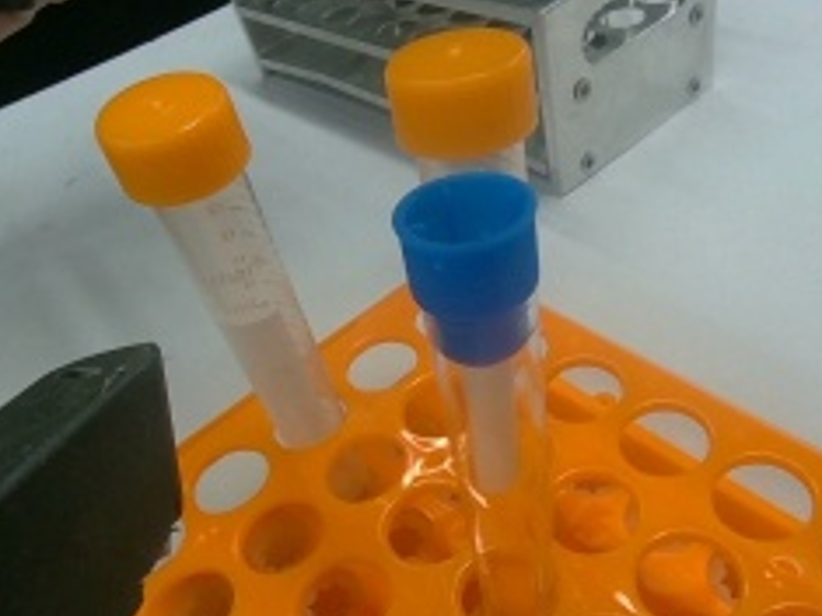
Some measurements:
A person faces the camera. To push the blue-capped tube @ [466, 215] toward the orange screw cap @ [169, 127], which way should they slide it, their left or right?
A) right
B) left
A
If the blue-capped tube @ [466, 215] were spun around to face directly away from the orange screw cap @ [169, 127], which side of the picture would it be facing, right or left?
A) right
B) left
A
